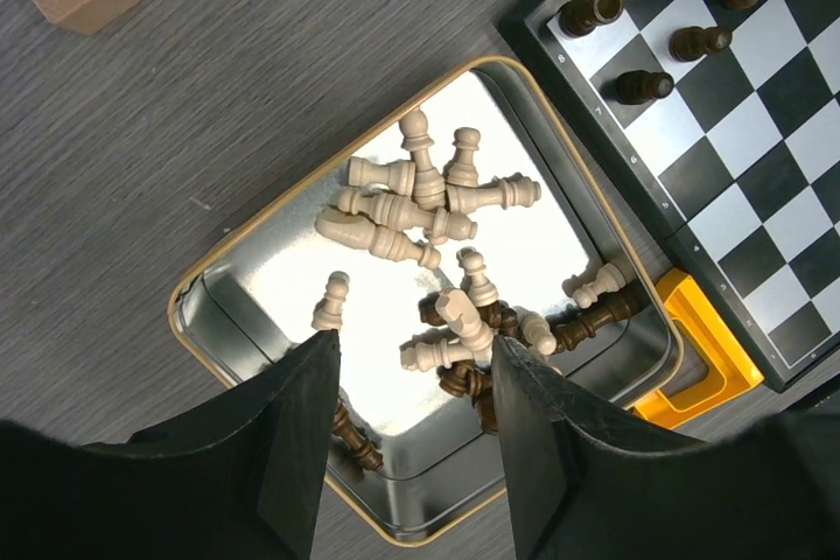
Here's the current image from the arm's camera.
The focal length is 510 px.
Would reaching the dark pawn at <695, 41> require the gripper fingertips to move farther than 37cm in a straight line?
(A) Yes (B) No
(B)

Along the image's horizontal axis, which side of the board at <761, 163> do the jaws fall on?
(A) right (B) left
(B)

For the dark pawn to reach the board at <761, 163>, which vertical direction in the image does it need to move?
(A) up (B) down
(B)

